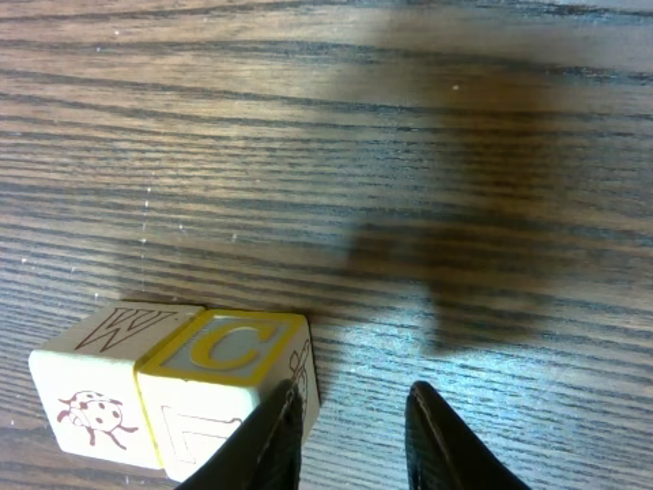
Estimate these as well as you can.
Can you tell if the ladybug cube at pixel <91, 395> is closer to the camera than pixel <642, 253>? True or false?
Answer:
False.
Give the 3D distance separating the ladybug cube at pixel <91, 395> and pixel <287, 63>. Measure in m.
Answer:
~0.087 meters
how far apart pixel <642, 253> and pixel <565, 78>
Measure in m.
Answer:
They're about 0.038 meters apart.
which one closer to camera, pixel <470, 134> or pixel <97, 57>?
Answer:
Pixel <470, 134> is closer to the camera.
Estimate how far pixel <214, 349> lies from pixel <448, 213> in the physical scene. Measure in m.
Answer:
Roughly 0.061 meters in a straight line.
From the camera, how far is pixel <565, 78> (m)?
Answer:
Close to 0.077 meters.
